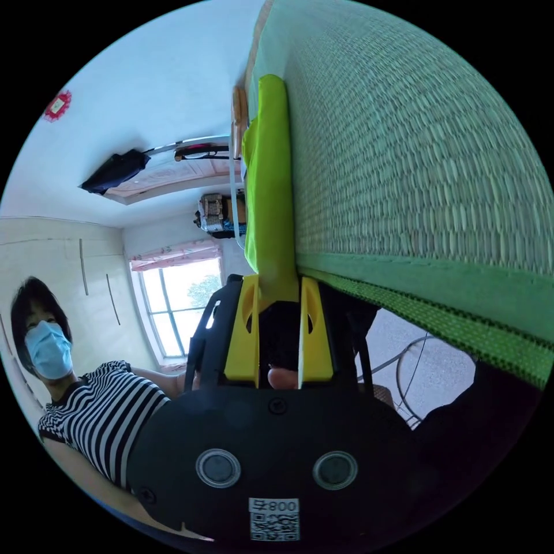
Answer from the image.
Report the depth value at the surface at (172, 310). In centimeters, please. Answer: 460.9 cm
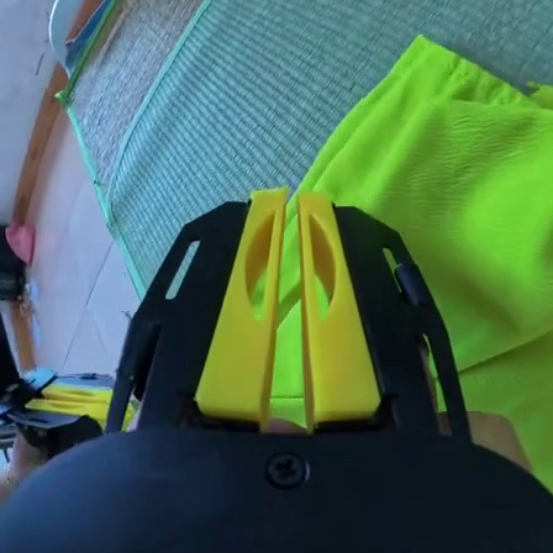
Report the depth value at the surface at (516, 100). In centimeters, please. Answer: 19.8 cm
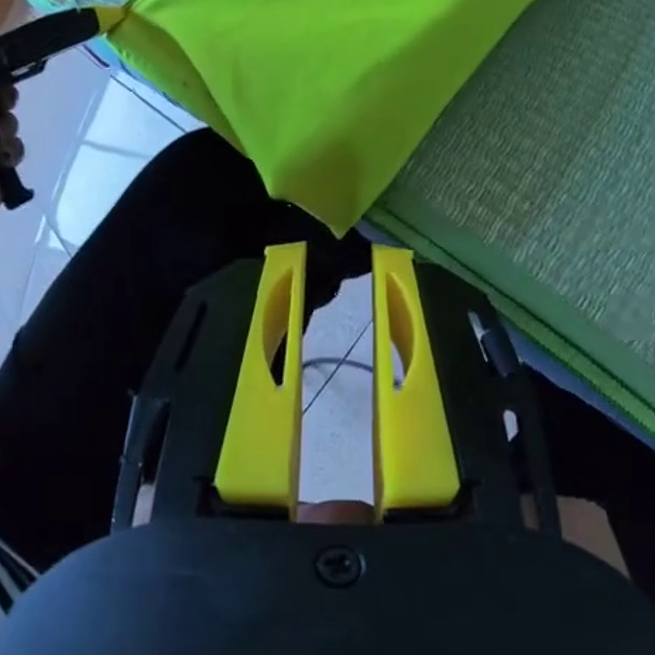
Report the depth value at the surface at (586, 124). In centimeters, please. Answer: 22.9 cm
